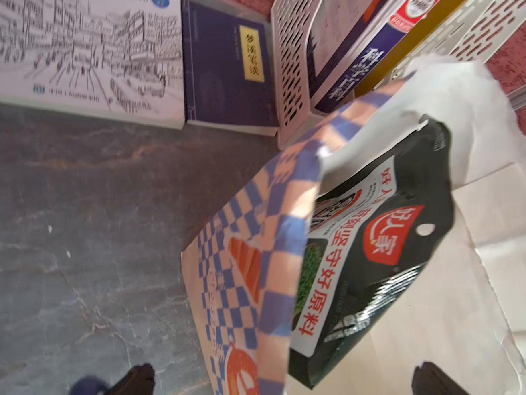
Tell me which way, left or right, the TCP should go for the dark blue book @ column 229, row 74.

left

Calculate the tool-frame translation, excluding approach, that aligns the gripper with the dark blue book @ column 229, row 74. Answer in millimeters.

left 79, then up 92

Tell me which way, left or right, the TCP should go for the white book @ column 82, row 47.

left

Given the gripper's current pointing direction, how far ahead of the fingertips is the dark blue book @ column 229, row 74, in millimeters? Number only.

382

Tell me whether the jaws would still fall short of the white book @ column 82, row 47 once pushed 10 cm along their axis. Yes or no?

Yes

